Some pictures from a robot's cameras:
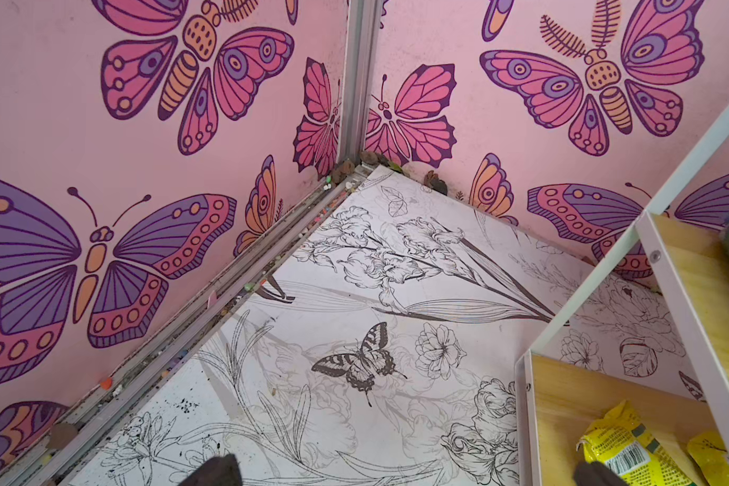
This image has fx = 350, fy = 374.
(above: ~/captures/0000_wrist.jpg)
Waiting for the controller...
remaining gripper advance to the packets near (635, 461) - 12.0 centimetres
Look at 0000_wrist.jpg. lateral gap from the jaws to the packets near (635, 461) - 17.5 centimetres to the right
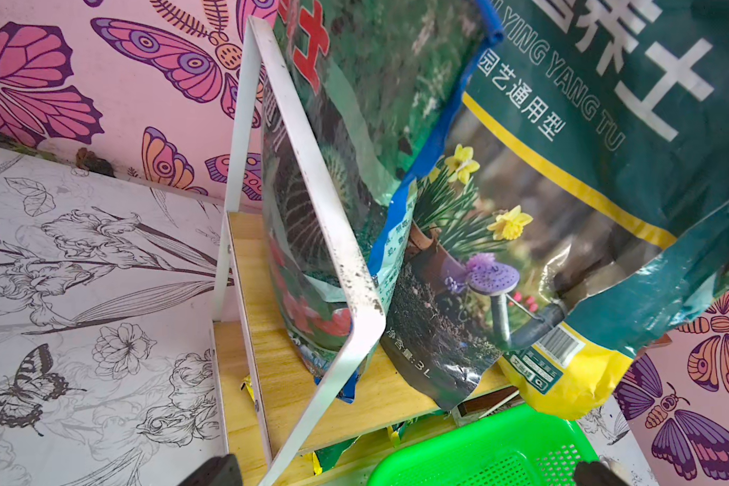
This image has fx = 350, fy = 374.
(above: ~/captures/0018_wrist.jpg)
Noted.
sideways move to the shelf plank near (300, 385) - 7.5 centimetres to the left
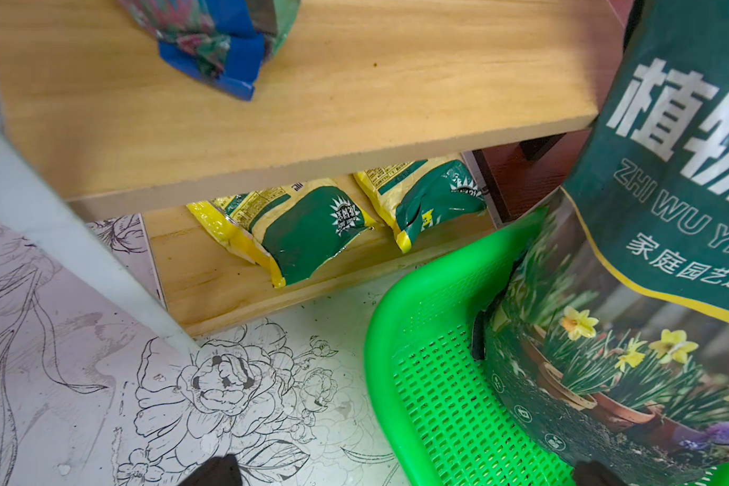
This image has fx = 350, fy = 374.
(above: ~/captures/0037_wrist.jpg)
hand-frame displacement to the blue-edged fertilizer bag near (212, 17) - 5.3 centimetres to the left; 10.4 centimetres up; 5.4 centimetres forward
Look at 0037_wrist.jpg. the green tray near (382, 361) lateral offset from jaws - 1.5 centimetres to the left
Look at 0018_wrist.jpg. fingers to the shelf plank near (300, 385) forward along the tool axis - 12.9 centimetres
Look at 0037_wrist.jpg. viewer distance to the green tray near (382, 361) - 21.6 centimetres
